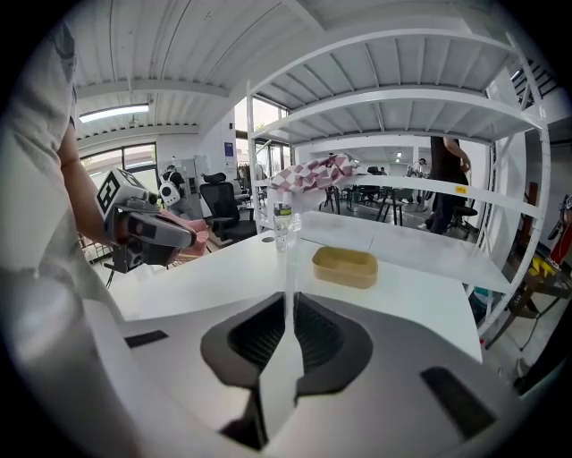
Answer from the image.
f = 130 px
The range from the camera to the spot at (302,141) is 4.3 ft.
Of the spot at (179,139) and the spot at (221,210), the one sitting further away is the spot at (179,139).
The picture puts the spot at (400,275) at a depth of 1.0 ft.
